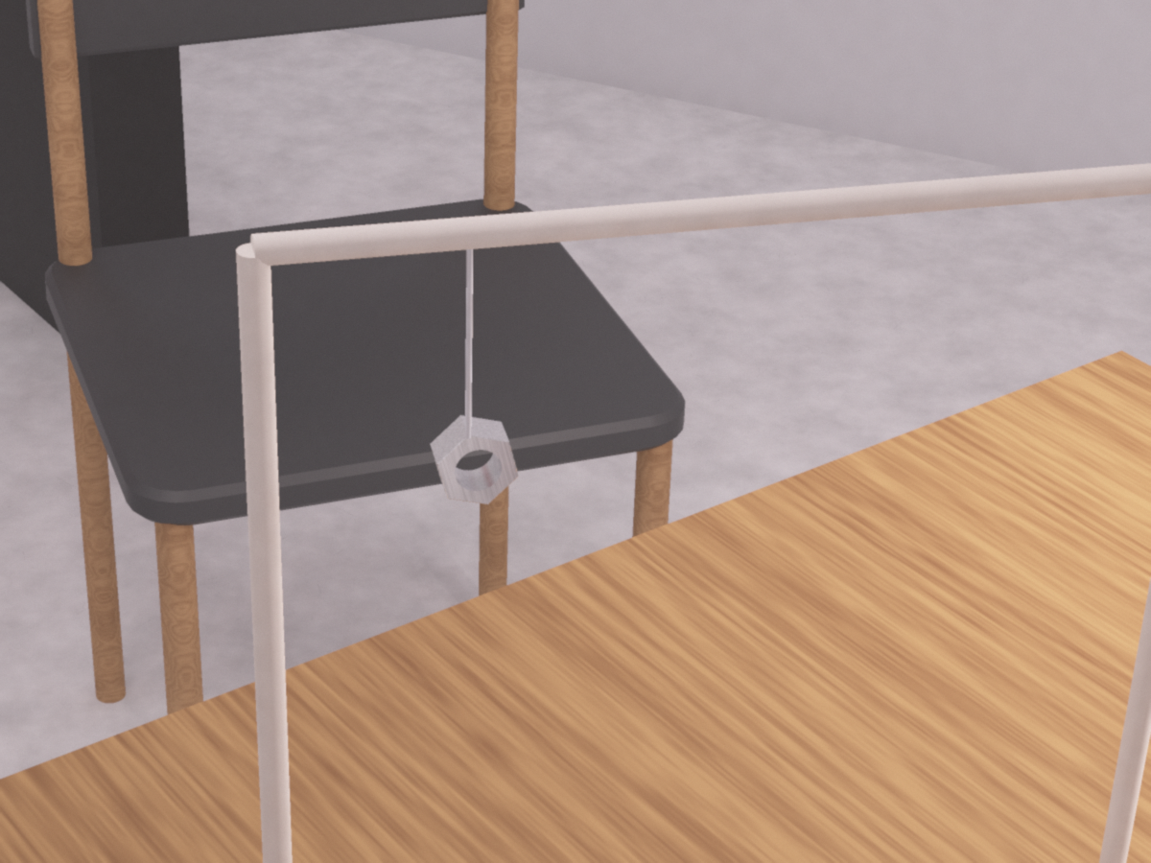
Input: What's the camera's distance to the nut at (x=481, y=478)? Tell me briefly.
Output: Depth: 0.85 m.
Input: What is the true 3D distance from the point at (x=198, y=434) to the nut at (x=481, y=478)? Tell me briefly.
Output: 1.02 m or so.
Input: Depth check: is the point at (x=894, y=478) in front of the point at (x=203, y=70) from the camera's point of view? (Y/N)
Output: Y
